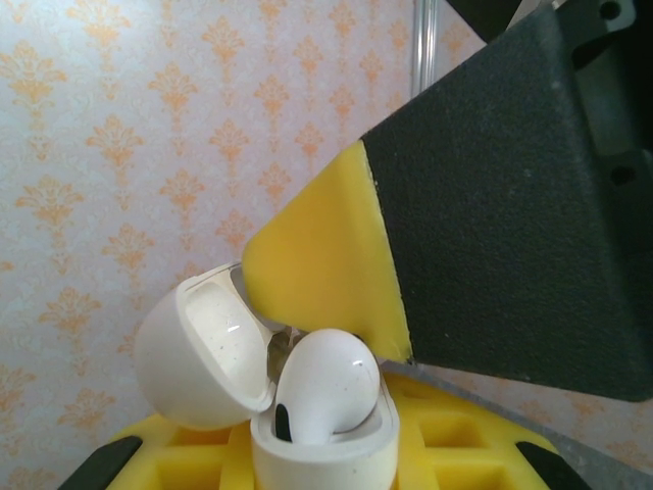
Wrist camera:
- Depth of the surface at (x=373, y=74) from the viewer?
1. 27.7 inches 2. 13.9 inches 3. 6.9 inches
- 1. 27.7 inches
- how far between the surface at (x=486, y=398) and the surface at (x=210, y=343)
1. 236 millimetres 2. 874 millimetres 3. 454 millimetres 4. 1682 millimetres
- 2. 874 millimetres
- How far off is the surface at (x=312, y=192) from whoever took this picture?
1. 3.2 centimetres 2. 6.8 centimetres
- 2. 6.8 centimetres
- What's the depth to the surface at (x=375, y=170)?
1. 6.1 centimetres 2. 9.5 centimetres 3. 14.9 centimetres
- 1. 6.1 centimetres
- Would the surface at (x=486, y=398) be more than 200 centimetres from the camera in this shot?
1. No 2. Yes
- 1. No
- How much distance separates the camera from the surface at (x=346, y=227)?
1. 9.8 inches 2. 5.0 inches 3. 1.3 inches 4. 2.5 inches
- 4. 2.5 inches
